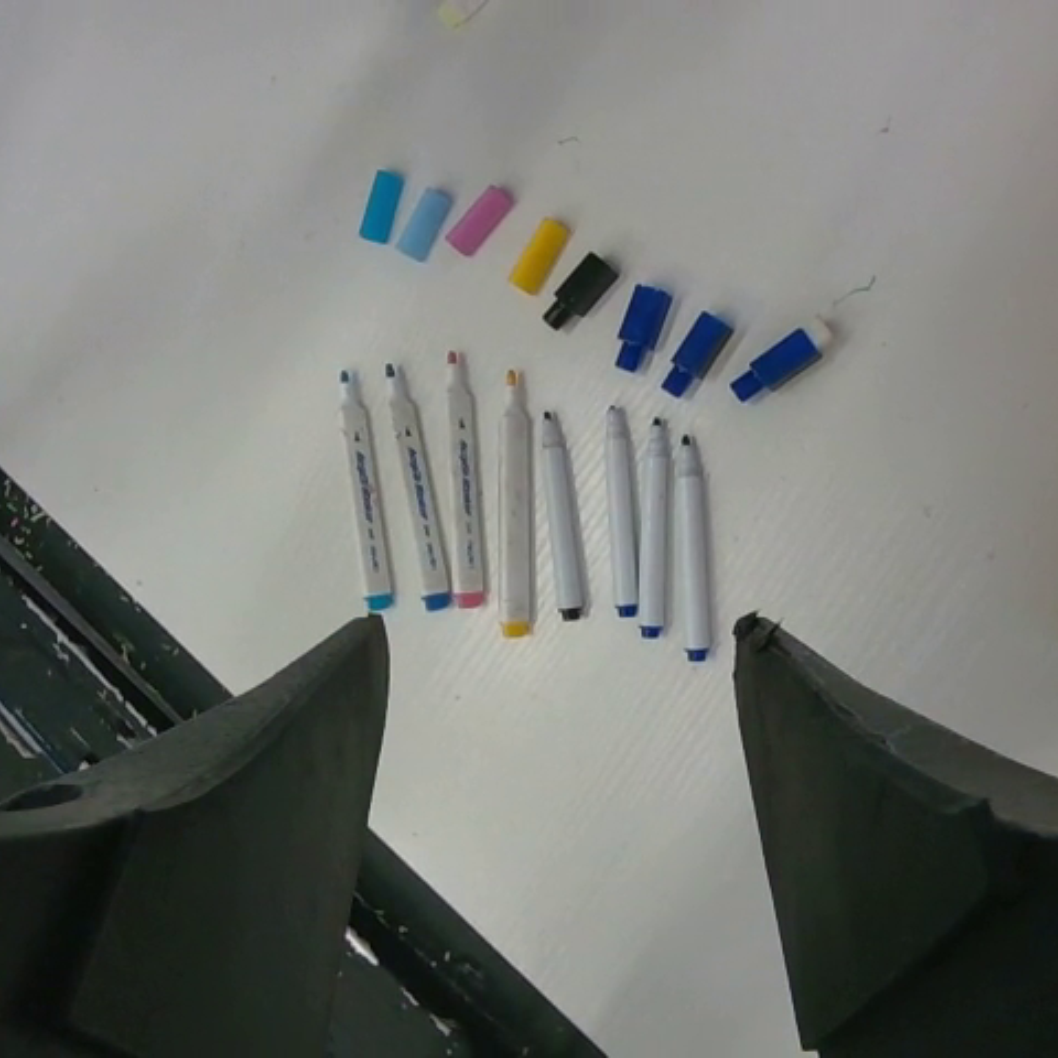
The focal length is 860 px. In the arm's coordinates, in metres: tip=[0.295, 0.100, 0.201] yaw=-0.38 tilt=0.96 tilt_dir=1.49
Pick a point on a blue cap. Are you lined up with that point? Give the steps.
Blue cap: at (386, 188)
Going straight down, the gripper lands at: (761, 582)
Error right in the picture: about -0.164 m
Error up in the picture: about 0.174 m
Picture right, in the arm's axes = (cos(yaw), sin(yaw)) = (cos(-0.38), sin(-0.38)) = (0.929, -0.371)
Picture up, in the arm's axes = (-sin(yaw), cos(yaw)) = (0.371, 0.929)
Move = error right * picture right + error up * picture up = -0.164 * (0.929, -0.371) + 0.174 * (0.371, 0.929) = (-0.088, 0.222) m
Target = tip + move = (0.295, 0.100) + (-0.088, 0.222) = (0.207, 0.322) m
Distance to move = sqrt((-0.088)^2 + 0.222^2) = 0.239 m
Lined up (within 0.02 m)? 0.239 >= 0.02, so no
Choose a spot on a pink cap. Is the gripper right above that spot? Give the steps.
Pink cap: at (486, 214)
Going straight down, the gripper lands at: (761, 582)
Error right in the picture: about -0.113 m
Error up in the picture: about 0.154 m
Picture right, in the arm's axes = (cos(yaw), sin(yaw)) = (cos(-0.38), sin(-0.38)) = (0.929, -0.371)
Picture up, in the arm's axes = (-sin(yaw), cos(yaw)) = (0.371, 0.929)
Move = error right * picture right + error up * picture up = -0.113 * (0.929, -0.371) + 0.154 * (0.371, 0.929) = (-0.048, 0.185) m
Target = tip + move = (0.295, 0.100) + (-0.048, 0.185) = (0.247, 0.285) m
Distance to move = sqrt((-0.048)^2 + 0.185^2) = 0.191 m
Lined up (within 0.02 m)? 0.191 >= 0.02, so no
